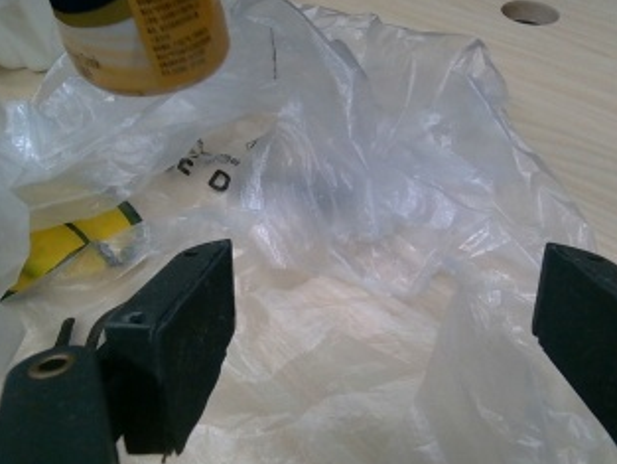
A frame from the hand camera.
Give me the depth of the point at x=420, y=129.
241 mm
Length of the straight line joining the point at x=574, y=99 and the point at x=543, y=158?
73 mm
How far from the camera would you say the yellow packet at pixel x=62, y=243 is?
206 mm
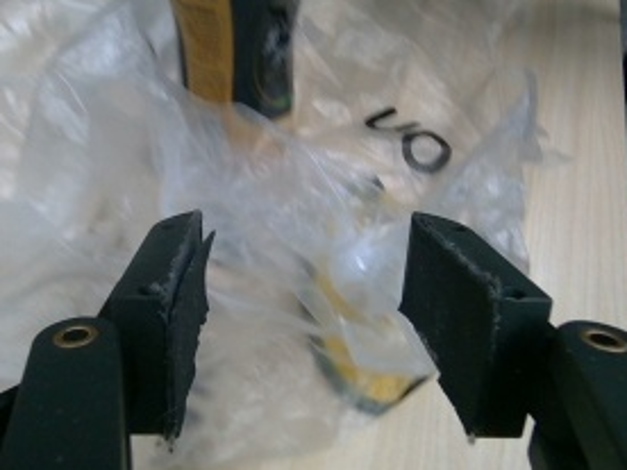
Give me the depth of the point at x=185, y=28.
181 mm
Length of the straight line joining the point at x=151, y=264 and the point at x=273, y=303?
146 mm
How far from the camera would you say the point at x=273, y=303 is?
222 mm
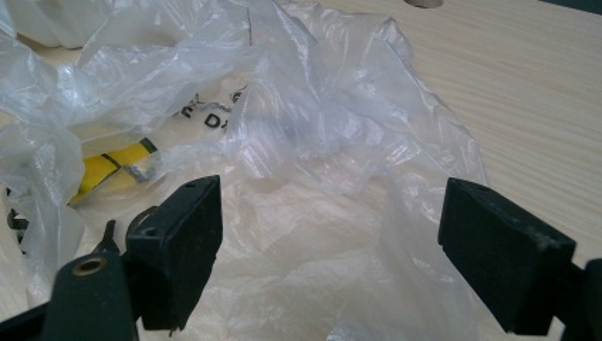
Give me the depth of the plastic bag at pixel x=298, y=142.
211 mm
Length of the straight line joining the plastic bag at pixel x=298, y=142 and the yellow packet at pixel x=107, y=171?
125 mm
How far from the camera would you say the yellow packet at pixel x=107, y=171 is?
196 mm
